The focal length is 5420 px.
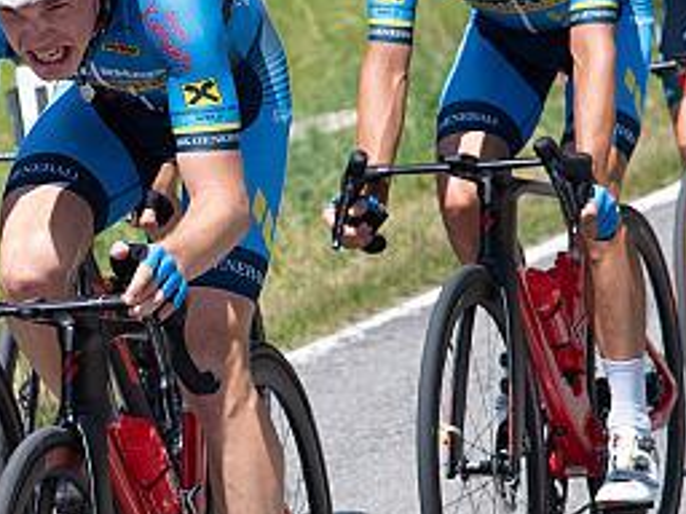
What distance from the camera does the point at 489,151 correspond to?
1491cm

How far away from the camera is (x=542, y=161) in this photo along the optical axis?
13.3 meters

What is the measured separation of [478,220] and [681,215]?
1.64 metres

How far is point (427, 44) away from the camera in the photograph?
3760 centimetres

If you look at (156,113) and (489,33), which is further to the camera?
(489,33)

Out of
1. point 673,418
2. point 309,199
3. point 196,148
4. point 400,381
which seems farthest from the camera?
point 309,199

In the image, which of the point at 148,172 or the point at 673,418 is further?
the point at 673,418

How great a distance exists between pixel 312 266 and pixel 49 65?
13775 millimetres

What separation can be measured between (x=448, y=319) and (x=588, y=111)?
1.19 m

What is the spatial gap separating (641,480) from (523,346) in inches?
30.5

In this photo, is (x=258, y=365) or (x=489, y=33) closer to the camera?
(x=258, y=365)

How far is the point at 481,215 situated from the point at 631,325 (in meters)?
0.77

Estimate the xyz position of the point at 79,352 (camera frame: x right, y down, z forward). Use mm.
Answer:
(-533, 192, 10940)

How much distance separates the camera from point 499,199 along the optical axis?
13.6m

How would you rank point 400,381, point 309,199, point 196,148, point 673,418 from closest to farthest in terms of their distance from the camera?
1. point 196,148
2. point 673,418
3. point 400,381
4. point 309,199

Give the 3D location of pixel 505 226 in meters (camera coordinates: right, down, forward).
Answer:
(0.41, -0.08, 13.77)

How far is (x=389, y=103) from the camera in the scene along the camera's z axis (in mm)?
14449

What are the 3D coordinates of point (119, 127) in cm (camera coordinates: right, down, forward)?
(-52, -30, 1250)

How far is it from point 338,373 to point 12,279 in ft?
29.9

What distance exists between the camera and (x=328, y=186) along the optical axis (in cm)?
2818

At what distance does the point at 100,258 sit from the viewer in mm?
21373

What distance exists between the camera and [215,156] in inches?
450

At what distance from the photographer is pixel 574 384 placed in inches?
571
